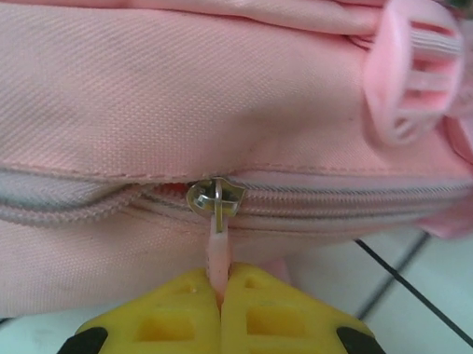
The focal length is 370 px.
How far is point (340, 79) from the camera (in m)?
0.094
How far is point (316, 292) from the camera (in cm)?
17.9
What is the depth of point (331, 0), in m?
0.091
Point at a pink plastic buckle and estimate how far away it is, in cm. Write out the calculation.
Location: (397, 63)
Opposite edges: (389, 143), (436, 3)
Span in the image = sqrt((436 - 389)**2 + (143 - 3)**2) = 148 px
Real span ~ 3.8 cm
Depth = focal length * real span / span in the image = 370 * 3.8 / 148 = 9.5 cm
